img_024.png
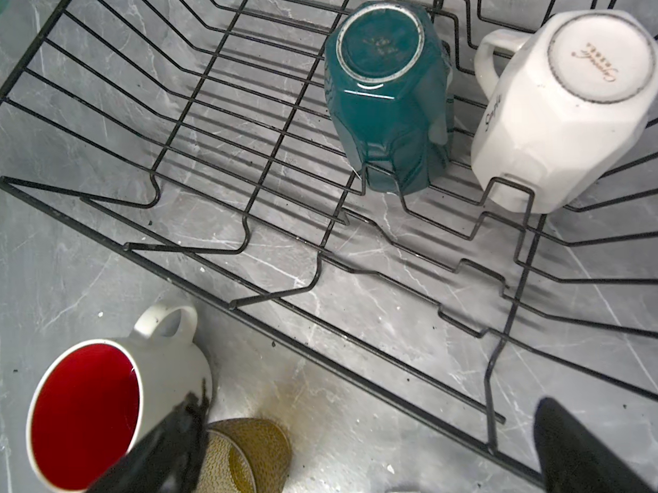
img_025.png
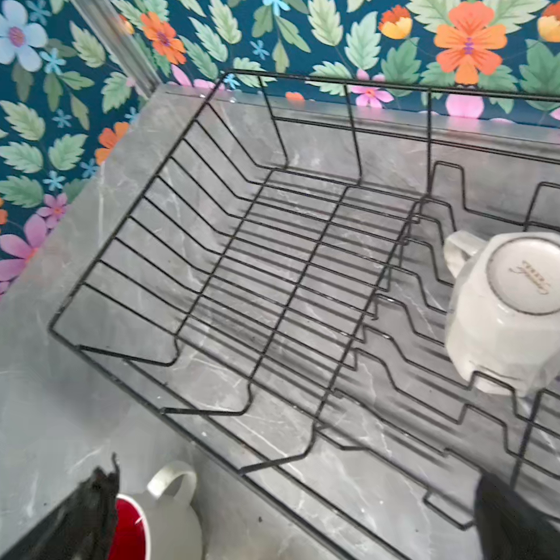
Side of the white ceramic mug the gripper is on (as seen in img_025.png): left
